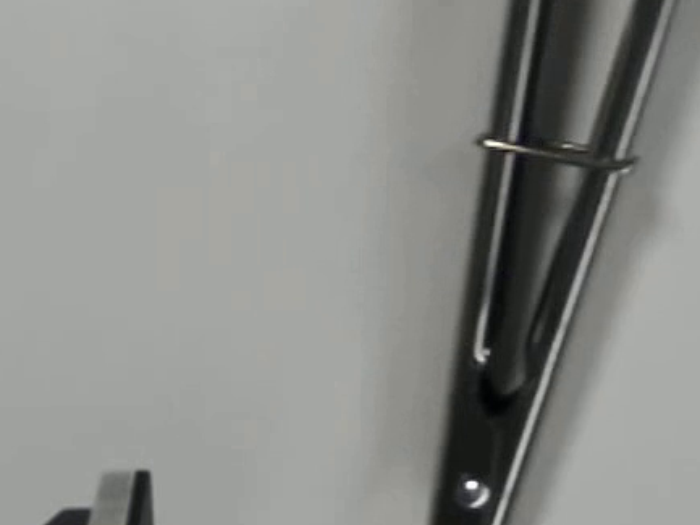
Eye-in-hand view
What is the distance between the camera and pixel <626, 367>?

Pixel <626, 367> sits about 23.2 cm away.

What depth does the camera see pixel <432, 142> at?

About 23.0 cm from the camera.

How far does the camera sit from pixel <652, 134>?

Its depth is about 22.5 cm.

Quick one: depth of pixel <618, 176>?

Looks like 21.4 cm.

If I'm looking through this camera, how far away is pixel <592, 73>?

Roughly 22.4 cm from the viewpoint.

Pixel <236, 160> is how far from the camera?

I'd say 23.6 cm.

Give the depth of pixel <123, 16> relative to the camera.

Roughly 23.4 cm.

